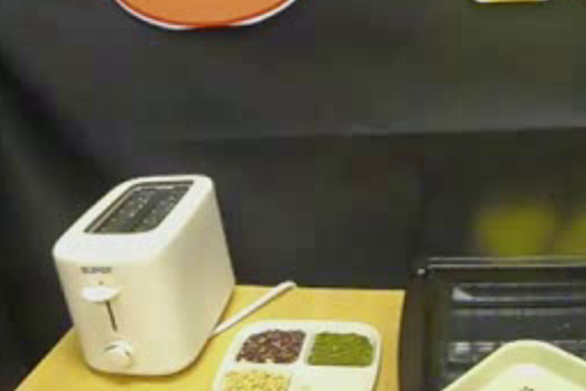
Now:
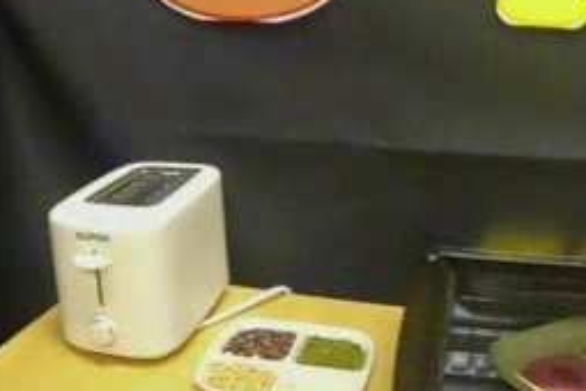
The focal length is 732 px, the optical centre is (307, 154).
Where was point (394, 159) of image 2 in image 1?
[381, 148]
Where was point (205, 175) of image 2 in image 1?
[199, 187]
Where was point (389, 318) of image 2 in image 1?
[392, 306]
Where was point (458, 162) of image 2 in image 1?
[445, 144]
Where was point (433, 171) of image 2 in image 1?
[421, 155]
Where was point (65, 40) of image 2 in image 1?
[43, 62]
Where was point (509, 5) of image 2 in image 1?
out of view
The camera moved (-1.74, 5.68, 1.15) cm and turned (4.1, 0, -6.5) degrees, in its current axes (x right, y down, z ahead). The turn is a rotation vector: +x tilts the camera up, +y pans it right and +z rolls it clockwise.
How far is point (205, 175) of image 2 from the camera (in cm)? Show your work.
Match in image 1: (199, 187)
Lens distortion: small
Without the rotation = (199, 187) rotated by (-4.1, 0, 6.5) degrees = (192, 227)
Disparity in y = 227 - 175 = 52 px
Pixels from centre = 227 - 154 = 73 px
Depth = (focal length × move down - pixels from centre × move ahead) / disparity = (732 × 5.68 - 73 × 1.15) / 52 = (4157.76 - 83.95) / 52 = 4073.81 / 52 = 78.3 cm
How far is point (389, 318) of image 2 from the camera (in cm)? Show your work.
Match in image 1: (392, 306)
Lens distortion: too large to triangulate
Estimated depth ≈ 78.4 cm
